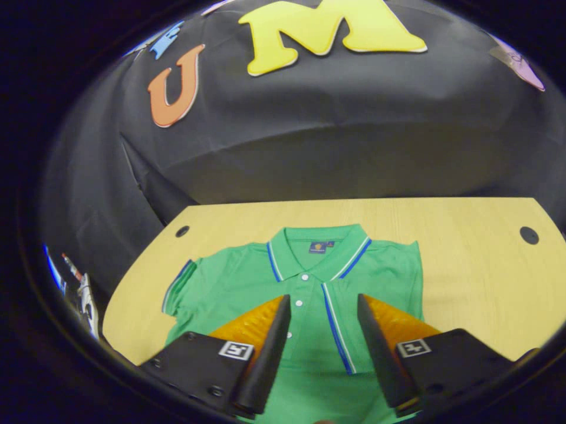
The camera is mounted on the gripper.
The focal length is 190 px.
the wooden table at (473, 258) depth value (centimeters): 16.1
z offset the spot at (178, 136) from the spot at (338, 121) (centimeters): 16.5
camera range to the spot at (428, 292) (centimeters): 16.3
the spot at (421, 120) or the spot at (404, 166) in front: spot at (421, 120)
